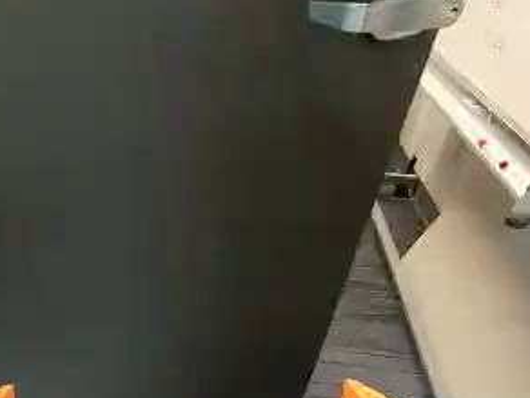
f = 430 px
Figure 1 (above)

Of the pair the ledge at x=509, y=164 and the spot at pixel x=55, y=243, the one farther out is the ledge at x=509, y=164.
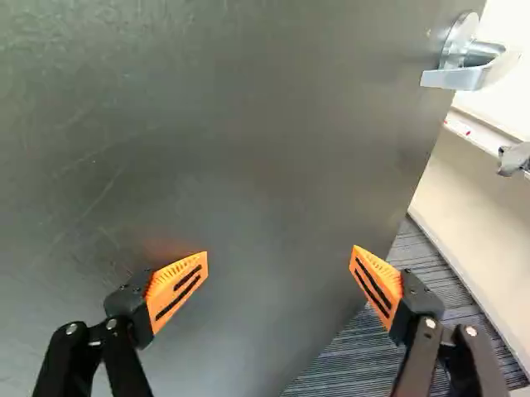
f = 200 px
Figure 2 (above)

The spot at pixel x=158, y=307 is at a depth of 12.2 cm.
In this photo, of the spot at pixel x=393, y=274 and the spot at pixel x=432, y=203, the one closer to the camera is the spot at pixel x=393, y=274.
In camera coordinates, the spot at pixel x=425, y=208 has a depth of 116.7 cm.
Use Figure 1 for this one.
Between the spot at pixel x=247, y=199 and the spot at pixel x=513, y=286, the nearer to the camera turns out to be the spot at pixel x=247, y=199.
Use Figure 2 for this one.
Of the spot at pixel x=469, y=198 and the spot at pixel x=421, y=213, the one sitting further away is the spot at pixel x=421, y=213.
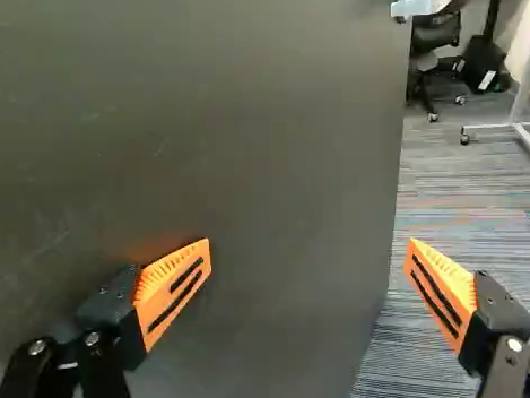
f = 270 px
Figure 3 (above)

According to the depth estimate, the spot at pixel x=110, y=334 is 11.9 cm from the camera.
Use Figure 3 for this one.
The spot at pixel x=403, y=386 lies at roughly 81.2 cm from the camera.
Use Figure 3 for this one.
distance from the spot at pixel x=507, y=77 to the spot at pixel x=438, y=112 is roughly 66.9 cm
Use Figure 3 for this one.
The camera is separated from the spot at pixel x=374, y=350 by 90.5 cm.
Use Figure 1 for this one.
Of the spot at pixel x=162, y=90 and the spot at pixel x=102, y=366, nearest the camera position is the spot at pixel x=162, y=90.
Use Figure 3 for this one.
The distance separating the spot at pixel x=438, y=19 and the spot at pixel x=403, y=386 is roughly 200.4 cm.
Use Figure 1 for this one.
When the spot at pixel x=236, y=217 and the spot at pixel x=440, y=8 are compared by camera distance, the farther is the spot at pixel x=236, y=217.
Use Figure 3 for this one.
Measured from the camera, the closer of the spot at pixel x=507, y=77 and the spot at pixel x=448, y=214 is the spot at pixel x=448, y=214.
